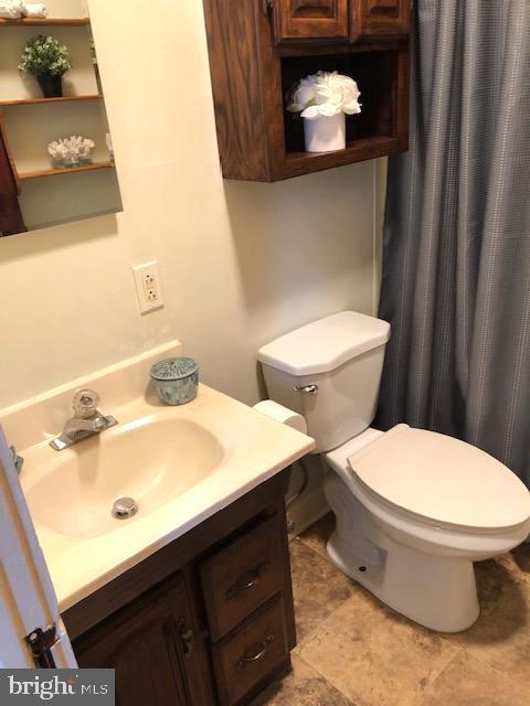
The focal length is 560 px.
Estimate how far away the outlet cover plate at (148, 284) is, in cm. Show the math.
Endpoints: (144, 263), (154, 311)
Real size ≈ 11.8 cm
Apparent size = √((154 − 144)² + (311 − 263)²) = 49 px
Distance from the camera = focal length × real size / apparent size = 560 × 11.8 / 49 = 134.9 cm
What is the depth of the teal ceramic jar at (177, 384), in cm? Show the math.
Endpoints: (175, 356), (175, 406)
Real size ≈ 12.0 cm
Apparent size = 406 − 356 = 50 px
Distance from the camera = focal length × real size / apparent size = 560 × 12.0 / 50 = 134.4 cm
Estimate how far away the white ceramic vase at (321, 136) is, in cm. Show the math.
Endpoints: (304, 133), (345, 133)
Real size ≈ 10.4 cm
Apparent size = 345 − 304 = 41 px
Distance from the camera = focal length × real size / apparent size = 560 × 10.4 / 41 = 142.0 cm
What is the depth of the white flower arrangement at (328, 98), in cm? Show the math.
Endpoints: (290, 99), (360, 92)
Real size ≈ 17.2 cm
Apparent size = √((360 − 290)² + (99 − 92)²) = 70 px
Distance from the camera = focal length × real size / apparent size = 560 × 17.2 / 70 = 137.6 cm
